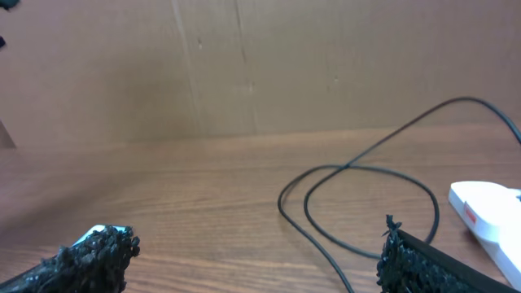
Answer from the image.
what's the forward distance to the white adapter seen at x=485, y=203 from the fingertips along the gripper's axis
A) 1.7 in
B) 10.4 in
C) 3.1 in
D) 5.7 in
D) 5.7 in
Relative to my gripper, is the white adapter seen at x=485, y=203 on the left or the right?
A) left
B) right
B) right
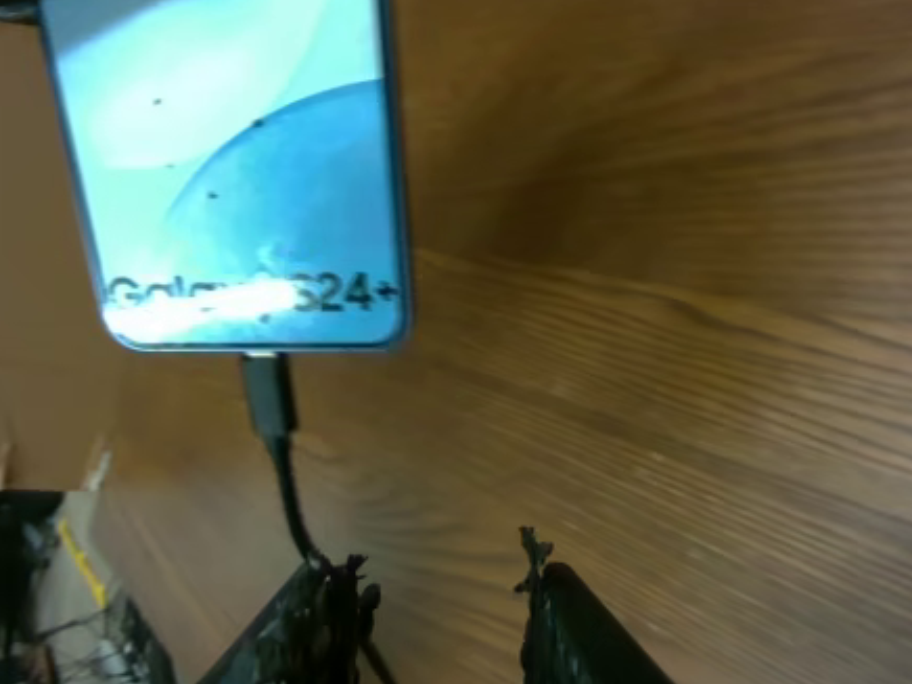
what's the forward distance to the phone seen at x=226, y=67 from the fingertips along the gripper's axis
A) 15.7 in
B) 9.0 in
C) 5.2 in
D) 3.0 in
D) 3.0 in
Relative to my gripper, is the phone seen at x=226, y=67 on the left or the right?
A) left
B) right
A) left
